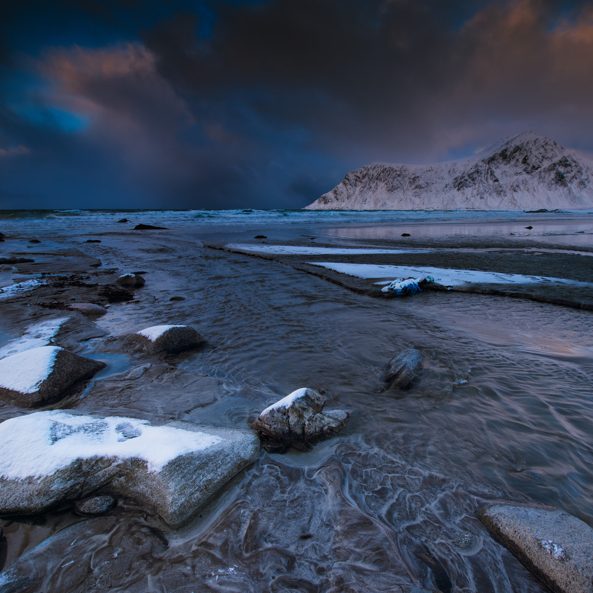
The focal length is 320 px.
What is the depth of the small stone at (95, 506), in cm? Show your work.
Opposite edges: (75, 511), (116, 501)
Physical size ~ 24.9 cm
Size in the image = sqrt((116 - 75)**2 + (511 - 501)**2) = 42 px
Distance = focal length * physical size / size in the image = 320 * 24.9 / 42 = 189.7 cm
